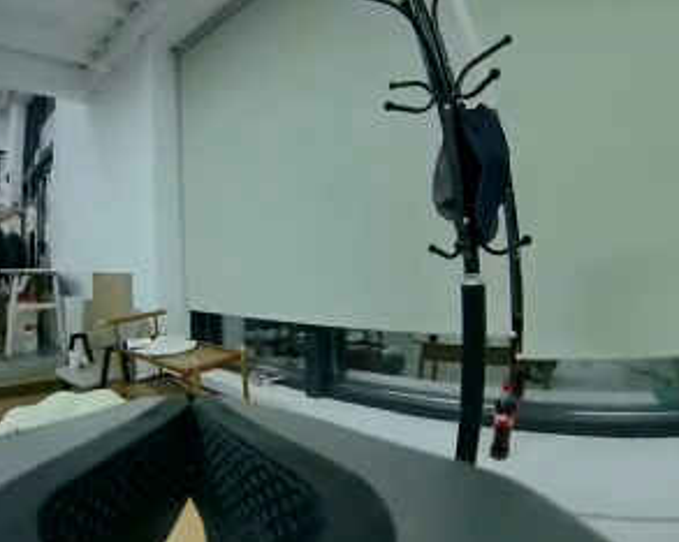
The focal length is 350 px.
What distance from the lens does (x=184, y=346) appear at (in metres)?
1.38

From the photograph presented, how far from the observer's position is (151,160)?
1754 millimetres

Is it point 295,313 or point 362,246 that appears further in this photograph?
point 295,313

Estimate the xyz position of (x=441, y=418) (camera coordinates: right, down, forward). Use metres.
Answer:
(0.413, 0.561, 1.405)

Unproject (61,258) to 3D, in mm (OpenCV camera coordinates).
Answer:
(-2550, -51, 2567)

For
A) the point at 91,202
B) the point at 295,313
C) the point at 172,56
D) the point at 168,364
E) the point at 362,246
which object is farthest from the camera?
the point at 91,202

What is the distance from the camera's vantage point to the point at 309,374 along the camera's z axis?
162.3cm

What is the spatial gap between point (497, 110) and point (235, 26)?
1.41m

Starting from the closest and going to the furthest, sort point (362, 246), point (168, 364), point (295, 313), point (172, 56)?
point (168, 364) < point (362, 246) < point (295, 313) < point (172, 56)

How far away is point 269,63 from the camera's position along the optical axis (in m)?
1.52

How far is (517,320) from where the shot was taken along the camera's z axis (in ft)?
3.88

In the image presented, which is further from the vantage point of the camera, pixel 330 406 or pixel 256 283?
pixel 256 283

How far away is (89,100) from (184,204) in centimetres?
146.5

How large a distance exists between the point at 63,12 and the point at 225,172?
5.220 feet

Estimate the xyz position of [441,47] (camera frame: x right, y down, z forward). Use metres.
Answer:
(0.264, -0.486, 0.741)

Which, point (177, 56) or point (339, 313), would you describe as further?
point (177, 56)

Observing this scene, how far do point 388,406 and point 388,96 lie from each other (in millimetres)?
1225

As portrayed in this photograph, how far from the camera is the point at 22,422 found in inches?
38.53

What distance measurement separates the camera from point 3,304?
2.33 m

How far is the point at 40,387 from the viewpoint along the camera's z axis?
170.0 centimetres

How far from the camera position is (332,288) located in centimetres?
149.4

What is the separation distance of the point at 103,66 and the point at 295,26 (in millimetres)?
1562

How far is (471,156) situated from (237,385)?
4.956ft
